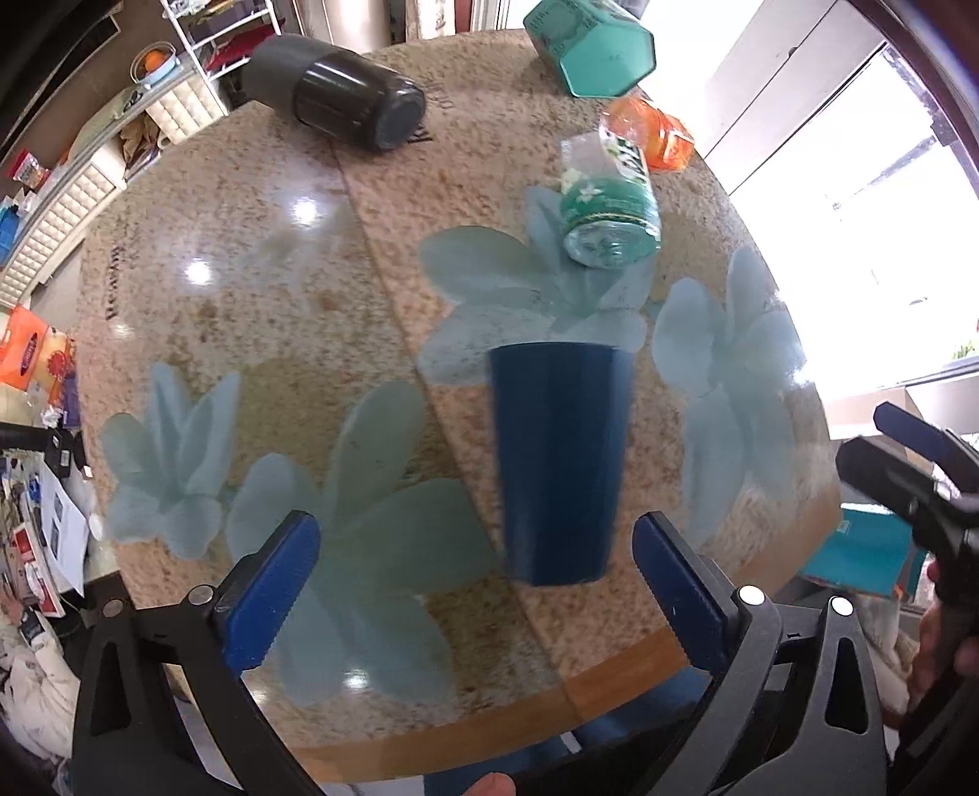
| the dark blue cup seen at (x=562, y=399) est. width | 2.3 inches. |
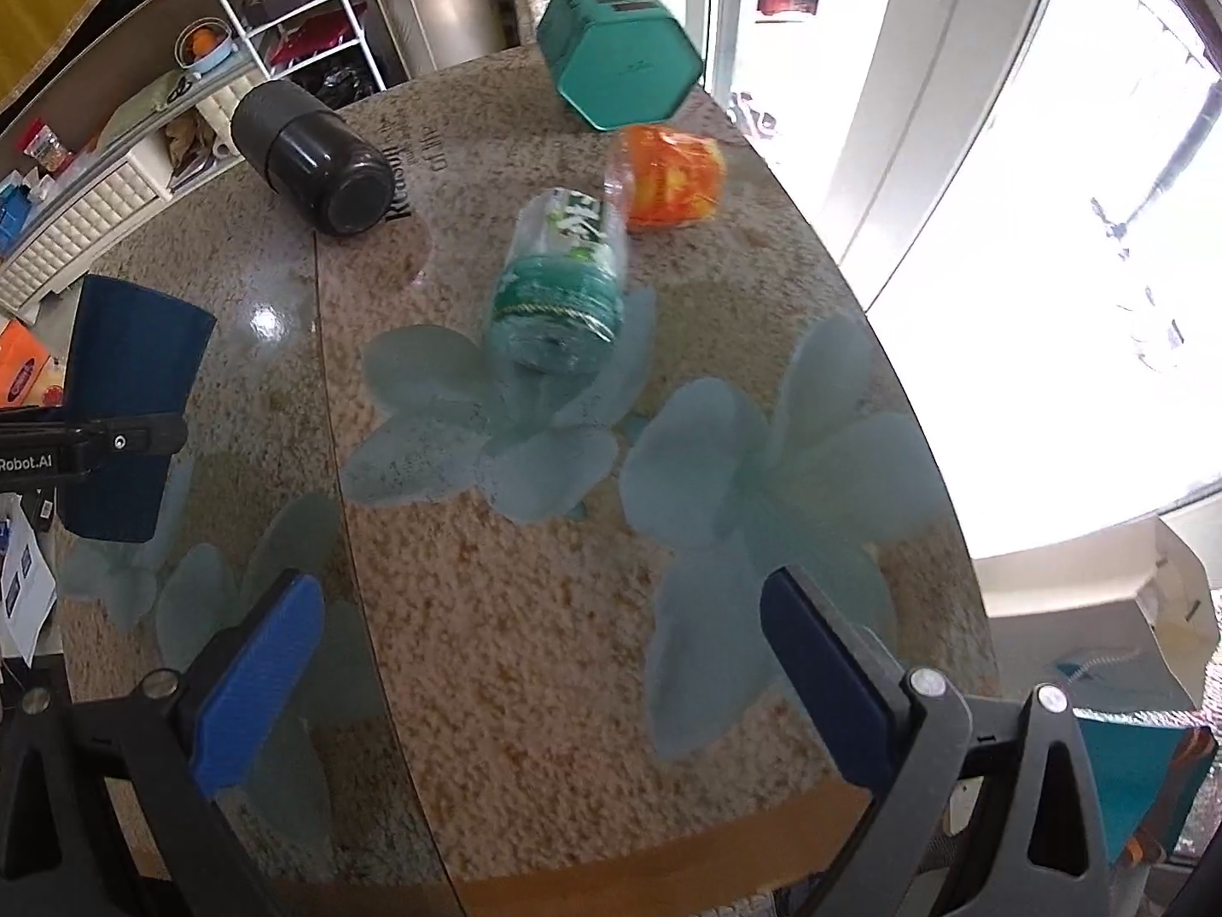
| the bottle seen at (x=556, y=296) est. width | 2.3 inches. |
